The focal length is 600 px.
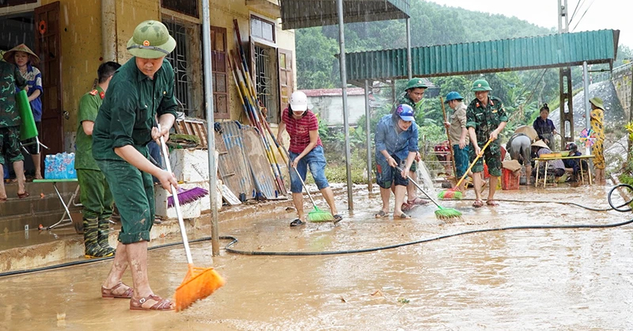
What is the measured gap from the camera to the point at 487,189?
1220 centimetres

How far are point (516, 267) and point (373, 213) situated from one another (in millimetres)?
4223

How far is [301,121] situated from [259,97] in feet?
18.6

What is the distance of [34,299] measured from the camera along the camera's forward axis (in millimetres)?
4059

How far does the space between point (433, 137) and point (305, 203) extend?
18.3 meters

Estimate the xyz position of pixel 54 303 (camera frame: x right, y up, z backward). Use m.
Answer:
(-1.72, -0.91, -3.93)

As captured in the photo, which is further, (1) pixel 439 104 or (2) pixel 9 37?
(1) pixel 439 104

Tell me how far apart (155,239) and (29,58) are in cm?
304

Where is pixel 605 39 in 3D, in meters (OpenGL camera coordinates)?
(6.49, 2.83, -13.38)

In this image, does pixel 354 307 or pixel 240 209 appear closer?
pixel 354 307

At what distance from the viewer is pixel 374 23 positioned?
163 feet

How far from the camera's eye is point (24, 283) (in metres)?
4.65

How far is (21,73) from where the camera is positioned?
297 inches

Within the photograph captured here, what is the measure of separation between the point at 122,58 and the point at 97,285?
512 centimetres

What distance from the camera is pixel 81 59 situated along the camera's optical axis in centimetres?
880

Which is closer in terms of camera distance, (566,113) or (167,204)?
(167,204)

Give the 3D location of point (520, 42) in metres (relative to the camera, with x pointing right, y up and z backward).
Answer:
(4.76, 2.87, -13.93)

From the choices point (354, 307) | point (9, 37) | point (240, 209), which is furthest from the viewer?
point (9, 37)

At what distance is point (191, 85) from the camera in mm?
10820

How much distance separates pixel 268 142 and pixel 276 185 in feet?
2.91

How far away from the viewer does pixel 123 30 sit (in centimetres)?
888

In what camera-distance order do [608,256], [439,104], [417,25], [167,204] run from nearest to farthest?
[608,256] < [167,204] < [439,104] < [417,25]

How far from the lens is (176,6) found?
1006 cm
